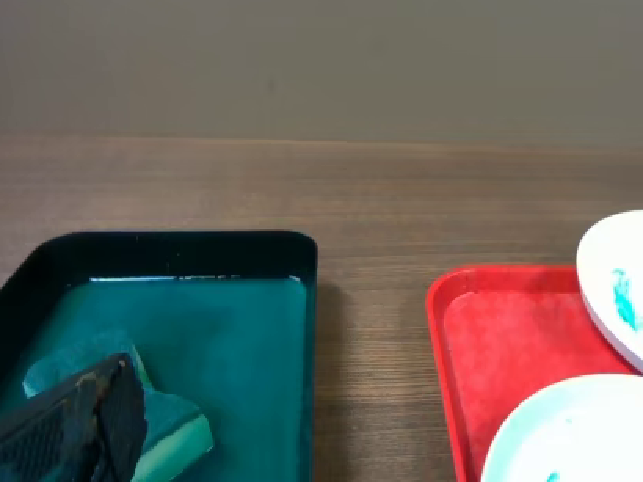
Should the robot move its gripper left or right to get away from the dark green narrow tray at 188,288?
right
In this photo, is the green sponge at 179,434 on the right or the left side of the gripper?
left
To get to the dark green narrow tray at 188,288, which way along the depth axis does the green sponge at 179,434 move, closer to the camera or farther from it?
farther
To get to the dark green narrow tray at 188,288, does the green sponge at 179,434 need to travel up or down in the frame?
up
